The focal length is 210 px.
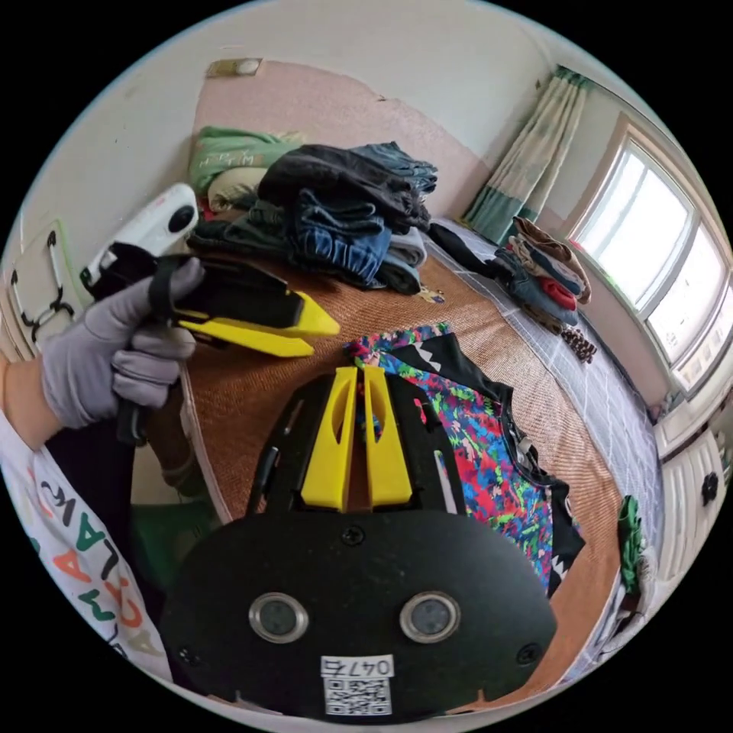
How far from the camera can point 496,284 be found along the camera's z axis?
68.9cm

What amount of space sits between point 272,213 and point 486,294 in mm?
610

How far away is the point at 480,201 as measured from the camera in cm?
127.1

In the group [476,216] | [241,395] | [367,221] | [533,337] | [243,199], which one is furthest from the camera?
[476,216]

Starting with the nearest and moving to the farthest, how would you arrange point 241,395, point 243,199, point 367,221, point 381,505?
point 381,505 < point 241,395 < point 367,221 < point 243,199

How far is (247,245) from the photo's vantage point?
1.012ft

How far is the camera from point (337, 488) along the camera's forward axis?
6.2 centimetres

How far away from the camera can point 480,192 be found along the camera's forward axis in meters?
1.239

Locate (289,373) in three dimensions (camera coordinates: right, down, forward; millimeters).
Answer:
(-90, 1, 234)

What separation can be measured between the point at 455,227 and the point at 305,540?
5.236 feet

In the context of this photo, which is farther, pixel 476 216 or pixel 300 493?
pixel 476 216

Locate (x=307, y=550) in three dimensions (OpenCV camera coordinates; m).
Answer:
(-0.015, 0.043, 0.041)

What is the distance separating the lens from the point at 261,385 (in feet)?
0.708

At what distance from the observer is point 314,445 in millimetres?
75

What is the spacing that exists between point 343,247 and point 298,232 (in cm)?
7.3

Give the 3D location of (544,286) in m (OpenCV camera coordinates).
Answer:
(0.607, -0.296, 0.561)

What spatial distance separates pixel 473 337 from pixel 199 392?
1.536 ft

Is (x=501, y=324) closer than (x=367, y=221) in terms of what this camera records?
No

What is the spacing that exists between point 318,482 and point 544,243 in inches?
36.40

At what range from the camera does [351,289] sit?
0.361 metres

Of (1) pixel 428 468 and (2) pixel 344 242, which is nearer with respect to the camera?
(1) pixel 428 468

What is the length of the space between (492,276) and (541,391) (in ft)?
1.759

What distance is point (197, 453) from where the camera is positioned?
15.9cm
